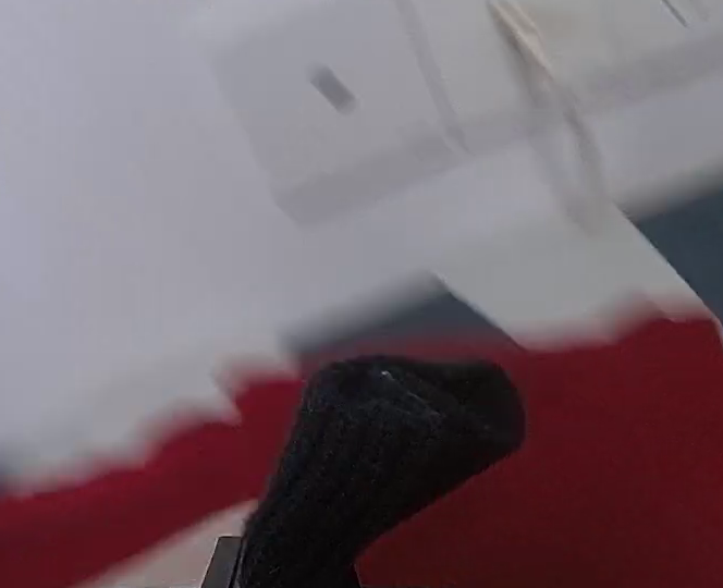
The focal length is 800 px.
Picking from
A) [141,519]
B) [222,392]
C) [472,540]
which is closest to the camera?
[472,540]

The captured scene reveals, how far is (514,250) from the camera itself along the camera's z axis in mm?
391

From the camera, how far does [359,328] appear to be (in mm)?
391

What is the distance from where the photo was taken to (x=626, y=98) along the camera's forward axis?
36.8cm

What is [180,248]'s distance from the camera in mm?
385

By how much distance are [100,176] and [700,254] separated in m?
0.28

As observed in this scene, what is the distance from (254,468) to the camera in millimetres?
312

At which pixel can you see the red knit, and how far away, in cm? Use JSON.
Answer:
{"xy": [591, 497], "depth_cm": 22.4}

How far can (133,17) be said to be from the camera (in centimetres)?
32.5

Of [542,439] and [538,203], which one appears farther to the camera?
[538,203]

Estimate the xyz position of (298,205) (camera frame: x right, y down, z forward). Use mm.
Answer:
(-29, -42, 380)

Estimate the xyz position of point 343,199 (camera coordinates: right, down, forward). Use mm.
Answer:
(-8, -44, 381)

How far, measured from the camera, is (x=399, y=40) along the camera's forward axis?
1.127 ft

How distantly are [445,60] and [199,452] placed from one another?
0.20 meters

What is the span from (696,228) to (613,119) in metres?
0.07

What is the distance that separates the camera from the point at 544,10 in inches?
13.49

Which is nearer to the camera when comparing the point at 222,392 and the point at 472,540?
the point at 472,540

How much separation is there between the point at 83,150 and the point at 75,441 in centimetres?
15.2
